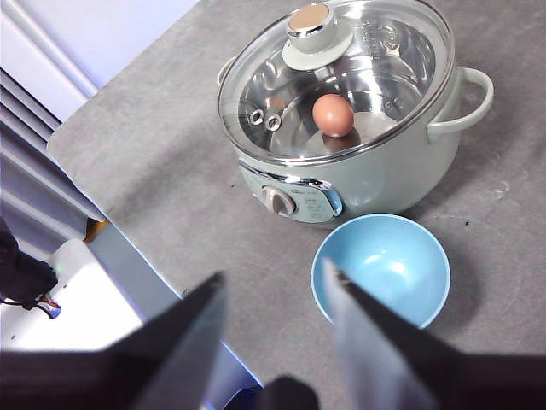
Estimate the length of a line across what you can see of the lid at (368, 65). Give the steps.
Real size ≈ 23.3 cm
Opposite edges: (221, 120), (450, 36)
Size in the image = √((450 - 221)² + (120 - 36)²) = 244 px
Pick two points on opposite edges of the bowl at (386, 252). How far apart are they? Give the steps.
Real size ≈ 12.1 cm
Opposite edges: (312, 264), (450, 273)
Size in the image = √((450 - 312)² + (273 - 264)²) = 138 px
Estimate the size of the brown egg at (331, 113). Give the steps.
Real size ≈ 5.1 cm
Opposite edges: (317, 99), (349, 131)
Size in the image = √((349 - 317)² + (131 - 99)²) = 45 px
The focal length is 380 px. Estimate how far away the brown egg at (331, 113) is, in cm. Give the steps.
Distance = focal length × real size / size in the image = 380 × 5.1 / 45 = 43.1 cm
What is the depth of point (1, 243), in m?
0.475
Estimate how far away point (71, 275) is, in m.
0.557
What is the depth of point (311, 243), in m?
0.443
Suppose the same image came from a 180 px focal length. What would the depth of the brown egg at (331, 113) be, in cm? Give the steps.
Distance = focal length × real size / size in the image = 180 × 5.1 / 45 = 20.4 cm
